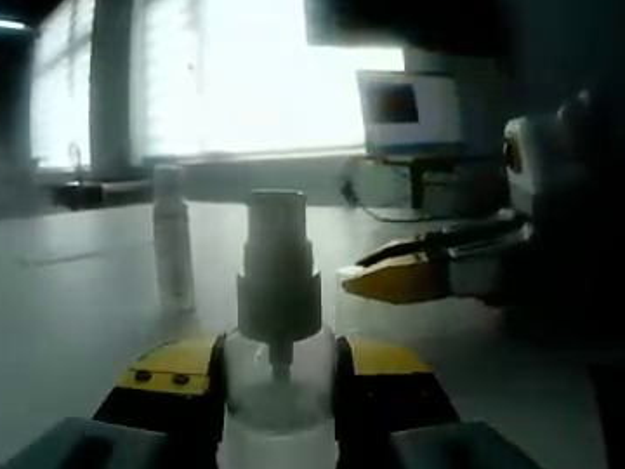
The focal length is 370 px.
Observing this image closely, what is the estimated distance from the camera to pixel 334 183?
1.406 meters

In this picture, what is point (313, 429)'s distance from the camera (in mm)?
94

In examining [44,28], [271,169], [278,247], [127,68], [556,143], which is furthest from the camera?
[44,28]

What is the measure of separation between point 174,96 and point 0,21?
2.690m

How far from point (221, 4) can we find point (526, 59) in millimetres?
1432

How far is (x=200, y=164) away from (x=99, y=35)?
5.146ft

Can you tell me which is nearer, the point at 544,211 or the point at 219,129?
the point at 544,211

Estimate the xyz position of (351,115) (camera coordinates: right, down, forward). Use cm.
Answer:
(15.2, -43.9, 133.3)

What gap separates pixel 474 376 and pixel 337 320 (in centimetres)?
12.4

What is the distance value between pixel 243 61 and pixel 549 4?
1300mm

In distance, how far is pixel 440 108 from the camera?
3.229ft

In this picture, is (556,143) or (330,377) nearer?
(330,377)

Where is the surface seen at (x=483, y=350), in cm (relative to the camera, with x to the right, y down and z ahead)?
(11.1, 7.7, 21.3)

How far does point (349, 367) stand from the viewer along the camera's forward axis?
0.099m

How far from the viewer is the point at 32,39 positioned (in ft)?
9.362

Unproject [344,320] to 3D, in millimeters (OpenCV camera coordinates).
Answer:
(26, 67, 285)

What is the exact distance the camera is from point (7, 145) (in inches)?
137.63

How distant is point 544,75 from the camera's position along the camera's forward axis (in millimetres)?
888

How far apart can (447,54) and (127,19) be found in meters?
2.132

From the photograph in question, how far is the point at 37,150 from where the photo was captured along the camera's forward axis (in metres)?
2.954

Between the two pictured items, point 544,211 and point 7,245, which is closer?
point 544,211

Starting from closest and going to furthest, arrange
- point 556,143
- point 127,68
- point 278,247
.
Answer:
point 278,247, point 556,143, point 127,68

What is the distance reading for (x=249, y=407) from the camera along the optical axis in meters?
0.093
